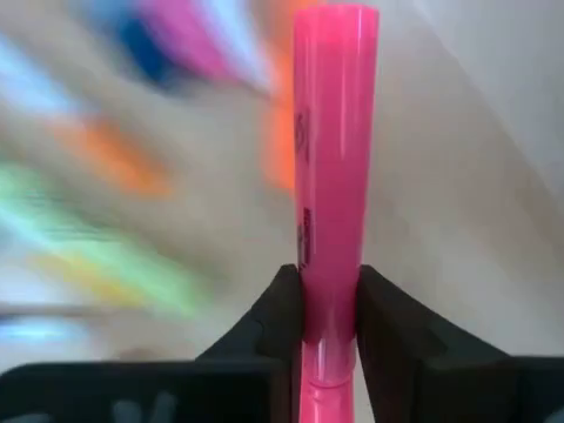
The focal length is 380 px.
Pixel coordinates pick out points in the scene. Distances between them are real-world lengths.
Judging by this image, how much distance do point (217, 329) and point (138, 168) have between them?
0.07 m

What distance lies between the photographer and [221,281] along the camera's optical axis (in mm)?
149

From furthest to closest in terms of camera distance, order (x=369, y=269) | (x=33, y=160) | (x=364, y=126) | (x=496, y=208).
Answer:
(x=33, y=160), (x=496, y=208), (x=369, y=269), (x=364, y=126)

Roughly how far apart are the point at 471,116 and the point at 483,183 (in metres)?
0.02

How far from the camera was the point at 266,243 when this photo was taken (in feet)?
0.47

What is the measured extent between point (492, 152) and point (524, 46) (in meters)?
0.03

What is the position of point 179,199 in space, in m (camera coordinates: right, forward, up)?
(-0.038, 0.144, 0.005)

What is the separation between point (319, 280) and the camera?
89 mm

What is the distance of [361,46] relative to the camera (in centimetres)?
7.3

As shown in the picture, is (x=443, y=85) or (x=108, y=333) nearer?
(x=443, y=85)

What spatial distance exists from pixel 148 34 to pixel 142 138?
3.7cm

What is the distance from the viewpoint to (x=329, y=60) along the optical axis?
72 millimetres

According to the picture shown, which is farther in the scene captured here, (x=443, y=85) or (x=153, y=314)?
(x=153, y=314)

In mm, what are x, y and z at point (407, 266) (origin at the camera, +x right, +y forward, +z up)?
(45, 136, -20)

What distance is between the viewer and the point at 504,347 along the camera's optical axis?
138 mm

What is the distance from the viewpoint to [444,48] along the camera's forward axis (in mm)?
118

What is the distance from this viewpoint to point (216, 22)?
11.6cm
